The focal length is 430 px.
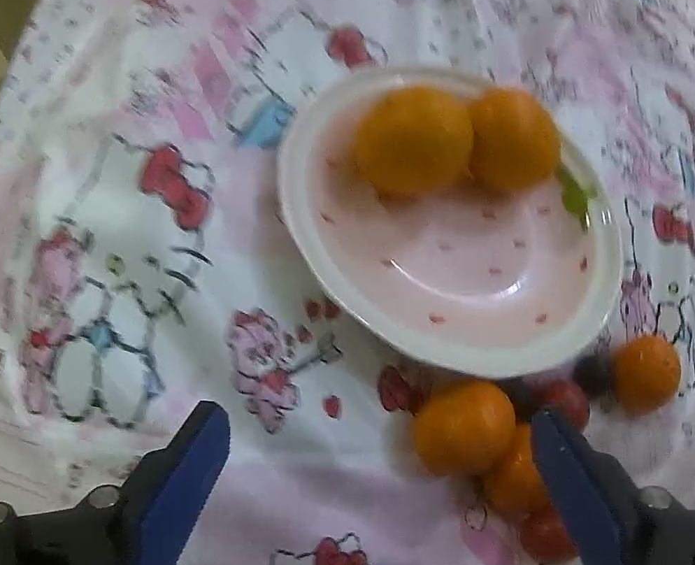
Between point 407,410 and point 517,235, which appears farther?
point 517,235

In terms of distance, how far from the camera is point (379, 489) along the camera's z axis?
17.0 cm

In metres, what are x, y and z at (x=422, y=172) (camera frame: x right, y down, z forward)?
(0.035, -0.053, 0.198)

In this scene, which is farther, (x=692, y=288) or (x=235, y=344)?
(x=692, y=288)

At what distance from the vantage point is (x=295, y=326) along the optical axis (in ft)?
0.624

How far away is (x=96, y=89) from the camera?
20.7 centimetres

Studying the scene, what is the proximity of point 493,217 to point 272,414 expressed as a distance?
16.4 cm

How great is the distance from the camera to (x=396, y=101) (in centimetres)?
19.8

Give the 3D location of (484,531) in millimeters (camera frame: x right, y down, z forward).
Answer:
(63, 117, 170)

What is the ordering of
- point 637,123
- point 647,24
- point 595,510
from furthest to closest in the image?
point 647,24 → point 637,123 → point 595,510

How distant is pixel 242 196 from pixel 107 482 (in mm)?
144

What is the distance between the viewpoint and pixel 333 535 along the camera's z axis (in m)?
0.158

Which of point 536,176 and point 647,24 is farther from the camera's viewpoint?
point 647,24

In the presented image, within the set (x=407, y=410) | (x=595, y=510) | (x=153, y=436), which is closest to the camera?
(x=595, y=510)

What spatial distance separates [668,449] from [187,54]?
373mm

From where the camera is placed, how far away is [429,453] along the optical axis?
0.165m

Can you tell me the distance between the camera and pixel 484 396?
0.168 meters

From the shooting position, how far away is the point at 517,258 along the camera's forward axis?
0.231m

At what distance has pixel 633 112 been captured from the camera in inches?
11.05

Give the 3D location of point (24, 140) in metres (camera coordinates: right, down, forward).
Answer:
(-0.222, -0.097, 0.222)

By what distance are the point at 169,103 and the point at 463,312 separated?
0.191 m

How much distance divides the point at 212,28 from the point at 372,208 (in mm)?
158

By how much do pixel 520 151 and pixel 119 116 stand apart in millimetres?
214
